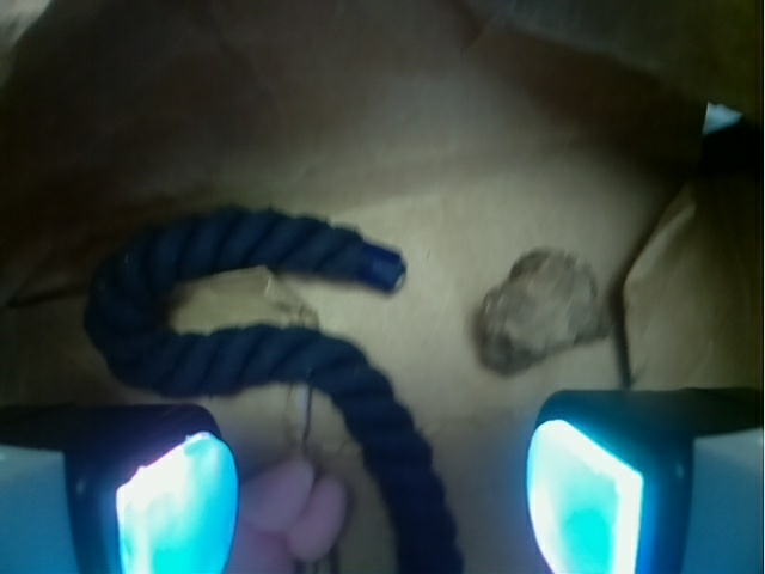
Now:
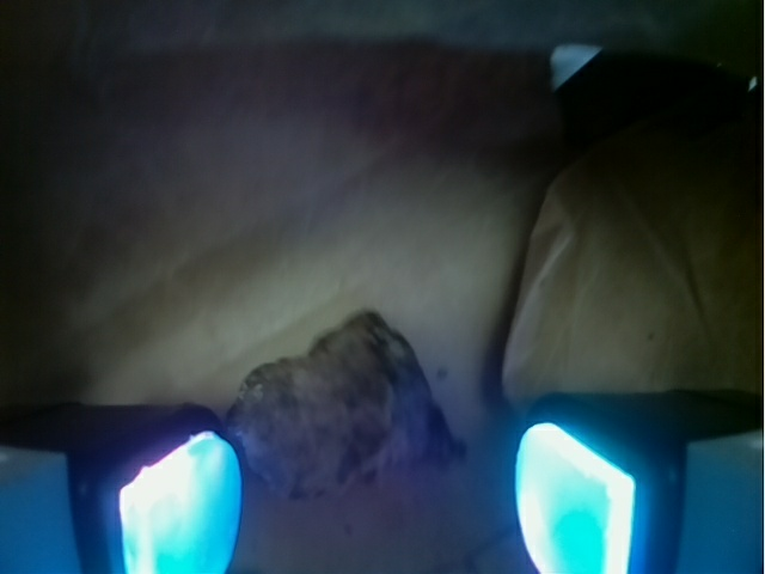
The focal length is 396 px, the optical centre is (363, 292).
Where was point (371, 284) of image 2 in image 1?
[550, 212]
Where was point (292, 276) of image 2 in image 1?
[504, 190]
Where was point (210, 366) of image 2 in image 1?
[435, 226]
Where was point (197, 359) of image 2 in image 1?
[429, 219]
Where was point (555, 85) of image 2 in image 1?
[703, 131]
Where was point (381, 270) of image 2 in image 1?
[559, 207]
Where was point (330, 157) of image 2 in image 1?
[556, 125]
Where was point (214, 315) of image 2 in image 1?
[449, 195]
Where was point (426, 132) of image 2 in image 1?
[616, 131]
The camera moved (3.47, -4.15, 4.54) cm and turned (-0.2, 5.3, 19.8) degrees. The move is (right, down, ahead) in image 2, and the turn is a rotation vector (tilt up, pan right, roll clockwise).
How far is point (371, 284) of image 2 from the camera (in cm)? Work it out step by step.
Match in image 1: (550, 212)
Lens distortion: small
Without the rotation = (550, 212) rotated by (0.2, -5.3, -19.8) degrees = (471, 163)
Disparity in y = 163 - 284 = -121 px
Pixels from centre = 163 - 292 = -129 px
Depth = (focal length × move down - pixels from centre × move ahead) / disparity = (396 × (-4.15) - (-129) × 4.54) / (-121) = (-1643.4 - (-585.66)) / (-121) = -1057.74 / (-121) = 8.7 cm
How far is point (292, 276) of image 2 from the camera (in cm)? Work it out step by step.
Match in image 1: (504, 190)
Lens distortion: small
Without the rotation = (504, 190) rotated by (0.2, -5.3, -19.8) degrees = (423, 156)
Disparity in x = 423 - 292 = 131 px
Pixels from centre = 423 - 363 = 60 px
Depth = (focal length × move right - pixels from centre × move ahead) / disparity = (396 × 3.47 - 60 × 4.54) / 131 = (1374.12 - 272.4) / 131 = 1101.72 / 131 = 8.4 cm
